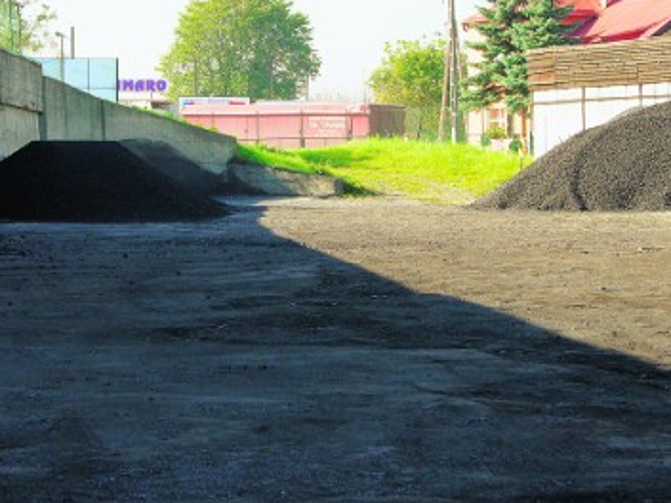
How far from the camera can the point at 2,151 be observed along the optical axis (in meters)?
29.5

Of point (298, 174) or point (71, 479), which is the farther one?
point (298, 174)

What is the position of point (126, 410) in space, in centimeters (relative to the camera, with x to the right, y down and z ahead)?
(-94, 72, 599)

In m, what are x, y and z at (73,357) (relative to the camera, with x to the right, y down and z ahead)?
(-1.53, 0.62, 7.73)

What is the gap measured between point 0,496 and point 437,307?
20.9ft

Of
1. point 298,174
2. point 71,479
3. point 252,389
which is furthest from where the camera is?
point 298,174

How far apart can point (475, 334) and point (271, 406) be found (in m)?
3.03

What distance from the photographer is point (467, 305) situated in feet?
34.8

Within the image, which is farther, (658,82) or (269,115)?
(269,115)

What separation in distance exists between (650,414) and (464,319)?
3.73 meters

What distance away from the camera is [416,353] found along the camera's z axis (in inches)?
314

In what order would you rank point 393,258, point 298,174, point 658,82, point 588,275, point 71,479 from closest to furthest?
point 71,479 < point 588,275 < point 393,258 < point 658,82 < point 298,174

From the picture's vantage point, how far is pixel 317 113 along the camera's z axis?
78.6m

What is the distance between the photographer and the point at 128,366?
7.37 m

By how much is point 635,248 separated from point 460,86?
185 ft

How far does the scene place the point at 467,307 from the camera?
34.4 ft

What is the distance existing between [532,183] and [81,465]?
25.1 m

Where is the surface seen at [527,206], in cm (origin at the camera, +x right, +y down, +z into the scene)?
(406, -95, 2843)

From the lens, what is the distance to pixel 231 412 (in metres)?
5.97

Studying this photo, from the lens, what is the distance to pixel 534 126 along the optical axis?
133 feet

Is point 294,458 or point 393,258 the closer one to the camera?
point 294,458

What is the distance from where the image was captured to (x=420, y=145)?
5429 centimetres

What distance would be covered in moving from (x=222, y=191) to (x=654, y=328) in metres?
35.8
